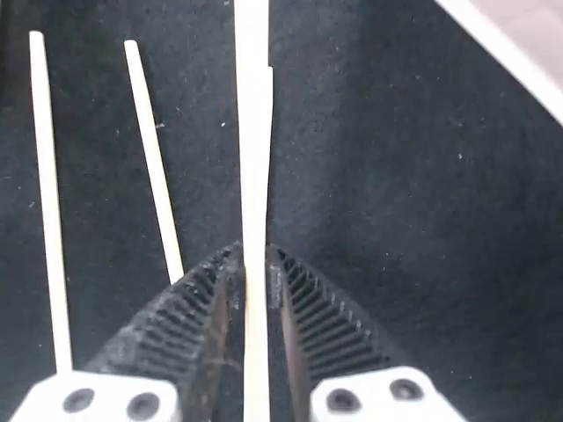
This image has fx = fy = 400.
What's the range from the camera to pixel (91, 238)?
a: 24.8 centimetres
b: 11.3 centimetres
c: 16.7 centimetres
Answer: c: 16.7 centimetres
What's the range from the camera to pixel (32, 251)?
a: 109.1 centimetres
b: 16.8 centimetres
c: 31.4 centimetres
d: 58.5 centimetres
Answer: b: 16.8 centimetres
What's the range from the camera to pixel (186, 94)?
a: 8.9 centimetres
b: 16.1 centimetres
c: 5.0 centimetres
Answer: b: 16.1 centimetres
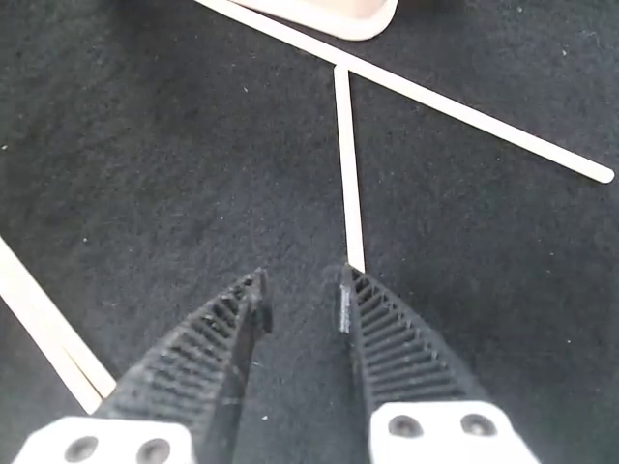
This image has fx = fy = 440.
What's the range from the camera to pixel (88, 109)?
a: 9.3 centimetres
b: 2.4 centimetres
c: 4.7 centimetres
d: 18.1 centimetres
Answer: d: 18.1 centimetres
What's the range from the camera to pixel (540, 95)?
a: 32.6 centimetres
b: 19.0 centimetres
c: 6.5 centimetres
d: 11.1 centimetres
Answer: b: 19.0 centimetres
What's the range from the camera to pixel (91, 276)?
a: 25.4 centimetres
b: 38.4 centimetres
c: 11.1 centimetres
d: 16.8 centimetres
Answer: d: 16.8 centimetres
